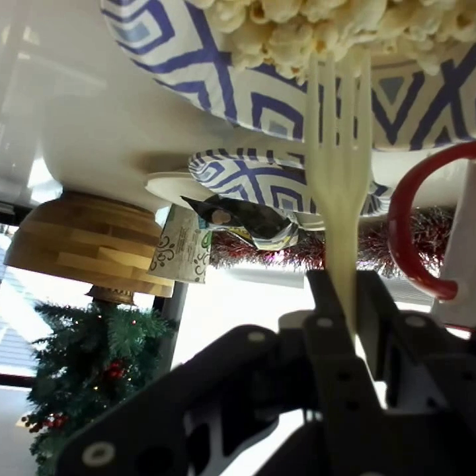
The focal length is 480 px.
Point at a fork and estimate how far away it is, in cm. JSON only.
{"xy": [338, 162], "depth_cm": 17.5}
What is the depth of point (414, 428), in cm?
9.0
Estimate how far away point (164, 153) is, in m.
0.462
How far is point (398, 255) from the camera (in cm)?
23.4
